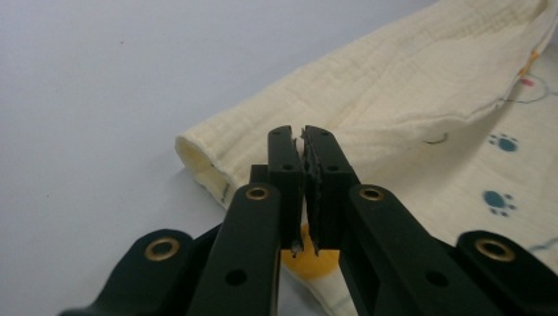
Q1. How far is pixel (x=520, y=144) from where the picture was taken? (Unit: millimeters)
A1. 172 millimeters

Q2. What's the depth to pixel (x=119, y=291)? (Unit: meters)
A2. 0.05 meters

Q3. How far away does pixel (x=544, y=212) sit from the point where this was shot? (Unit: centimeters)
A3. 14 centimeters

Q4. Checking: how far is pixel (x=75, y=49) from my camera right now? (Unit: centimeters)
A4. 20 centimeters

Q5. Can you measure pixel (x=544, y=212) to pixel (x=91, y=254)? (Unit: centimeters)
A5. 21 centimeters

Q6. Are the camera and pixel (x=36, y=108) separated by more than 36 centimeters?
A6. no

